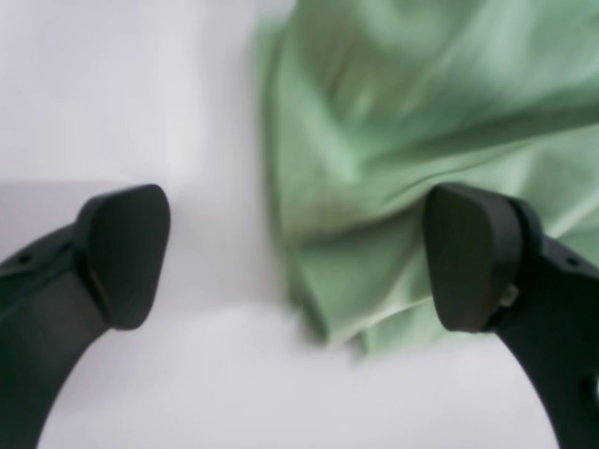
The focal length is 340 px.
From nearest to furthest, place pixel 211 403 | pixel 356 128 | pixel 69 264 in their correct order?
pixel 69 264, pixel 356 128, pixel 211 403

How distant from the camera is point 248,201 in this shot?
4.87 inches

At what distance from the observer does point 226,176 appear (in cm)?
12.1

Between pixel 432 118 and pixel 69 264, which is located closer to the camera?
pixel 69 264

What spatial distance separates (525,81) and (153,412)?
6.70 inches

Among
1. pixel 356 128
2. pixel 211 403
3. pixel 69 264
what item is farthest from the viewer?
pixel 211 403

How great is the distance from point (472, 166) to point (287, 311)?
0.083m

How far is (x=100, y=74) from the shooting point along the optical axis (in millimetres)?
109

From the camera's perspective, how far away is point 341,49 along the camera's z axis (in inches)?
3.66

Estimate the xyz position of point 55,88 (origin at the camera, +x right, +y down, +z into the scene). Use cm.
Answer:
(-7.6, -4.2, 10.7)

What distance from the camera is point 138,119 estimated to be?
0.370ft

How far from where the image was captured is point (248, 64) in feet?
0.381

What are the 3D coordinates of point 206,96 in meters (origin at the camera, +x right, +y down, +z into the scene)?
(-0.031, -0.043, 0.115)

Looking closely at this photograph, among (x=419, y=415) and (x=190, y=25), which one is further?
(x=419, y=415)

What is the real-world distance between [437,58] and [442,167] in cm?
3.0

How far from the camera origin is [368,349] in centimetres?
13.9

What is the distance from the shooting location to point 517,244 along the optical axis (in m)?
0.067

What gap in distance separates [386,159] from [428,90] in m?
0.022

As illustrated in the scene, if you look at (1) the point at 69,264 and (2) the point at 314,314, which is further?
(2) the point at 314,314

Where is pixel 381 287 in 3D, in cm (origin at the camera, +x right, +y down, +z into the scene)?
(2.6, 2.0, 10.7)

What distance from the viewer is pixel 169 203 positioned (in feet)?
0.389
